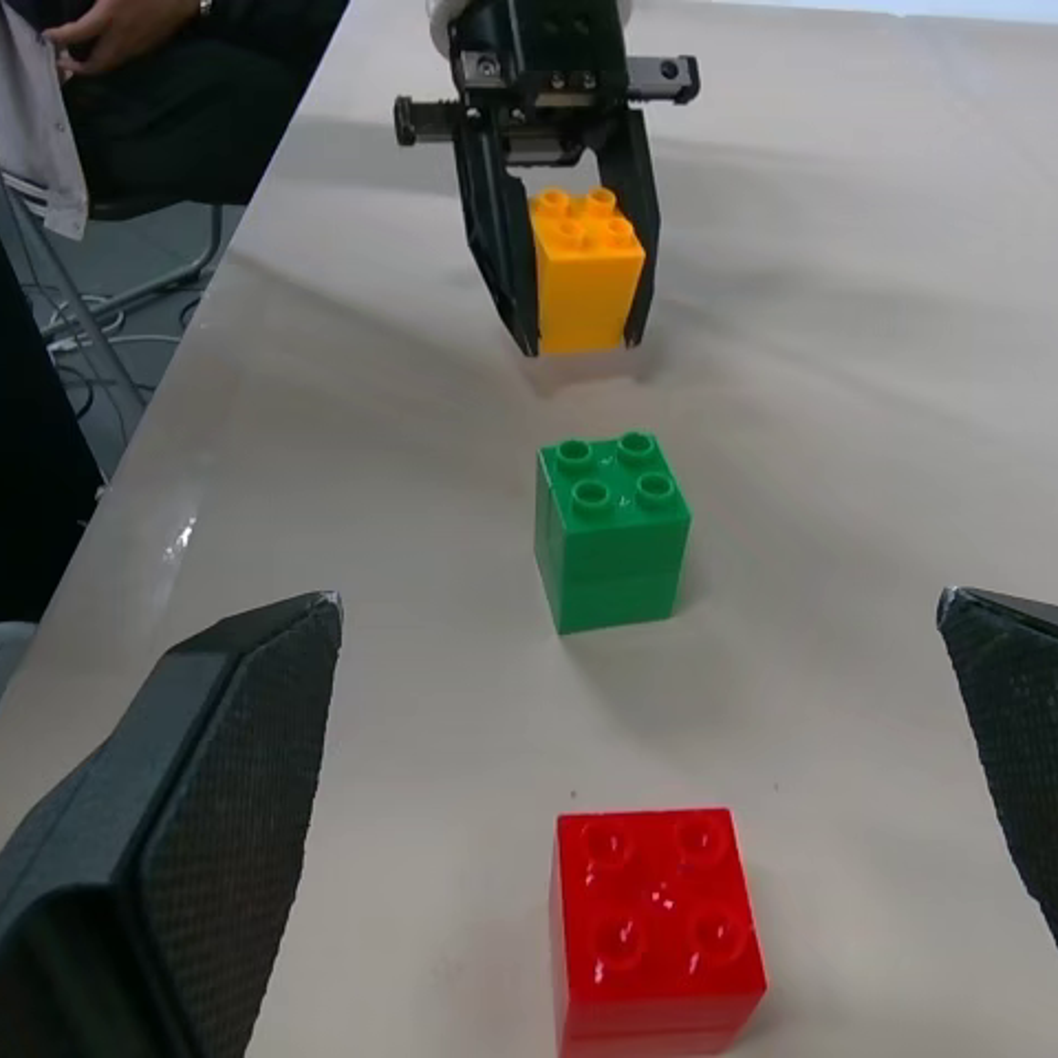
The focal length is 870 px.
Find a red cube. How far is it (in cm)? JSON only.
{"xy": [657, 929], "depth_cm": 14.2}
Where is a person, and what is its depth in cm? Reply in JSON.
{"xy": [111, 34], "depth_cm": 96.9}
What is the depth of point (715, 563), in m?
0.242
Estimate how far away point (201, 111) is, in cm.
99.3
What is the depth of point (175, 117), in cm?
99.3
